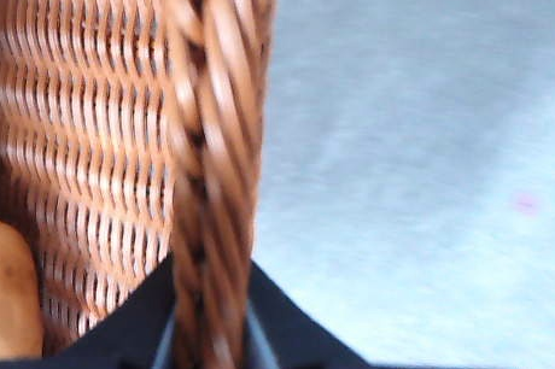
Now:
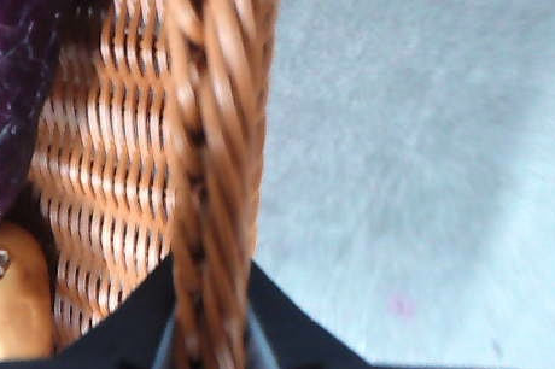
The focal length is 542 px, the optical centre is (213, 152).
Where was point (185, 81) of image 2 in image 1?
moved
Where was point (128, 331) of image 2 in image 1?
on the gripper
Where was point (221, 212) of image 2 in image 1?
moved
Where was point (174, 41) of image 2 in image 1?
moved
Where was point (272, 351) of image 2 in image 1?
on the gripper
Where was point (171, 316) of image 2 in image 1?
on the gripper
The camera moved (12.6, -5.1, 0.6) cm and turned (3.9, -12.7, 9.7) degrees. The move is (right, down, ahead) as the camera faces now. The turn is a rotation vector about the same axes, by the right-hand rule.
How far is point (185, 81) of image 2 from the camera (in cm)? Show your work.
Match in image 1: it moved, so can't triangulate
Estimated depth ≈ 9.4 cm
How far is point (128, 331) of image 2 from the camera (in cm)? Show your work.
Match in image 1: it moves with the camera, so can't triangulate
Estimated depth ≈ 8.7 cm
